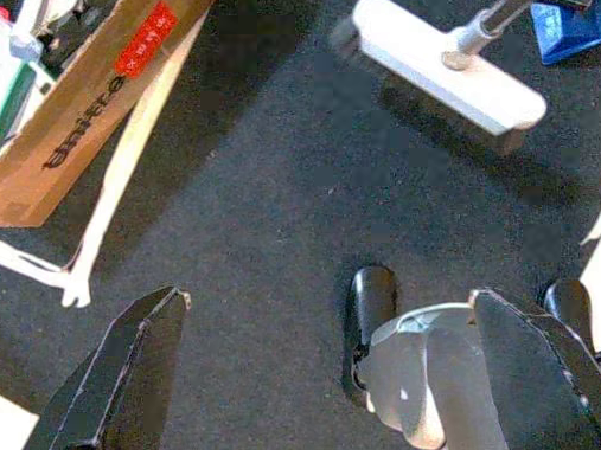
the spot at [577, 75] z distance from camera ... 637 mm
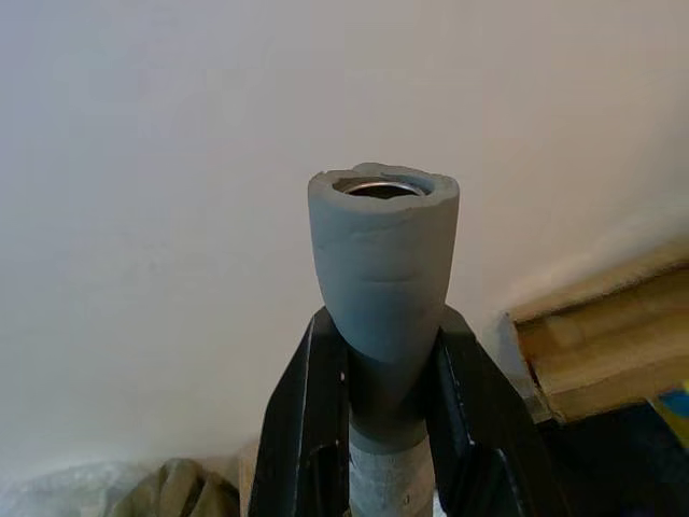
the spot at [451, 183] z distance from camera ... 78 mm
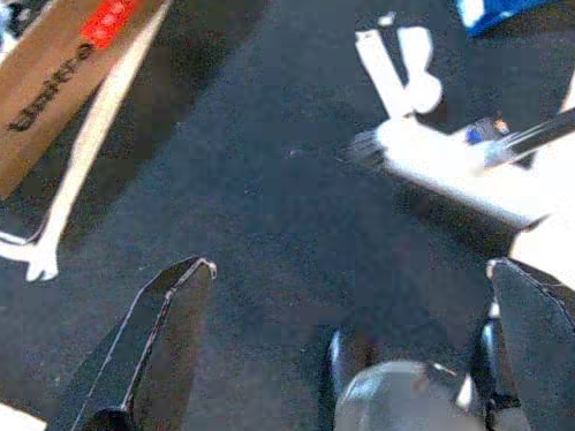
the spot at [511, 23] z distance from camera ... 684 mm
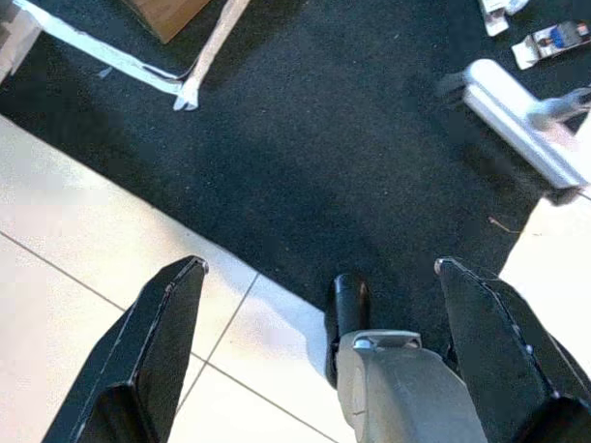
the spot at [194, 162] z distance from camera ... 689 mm
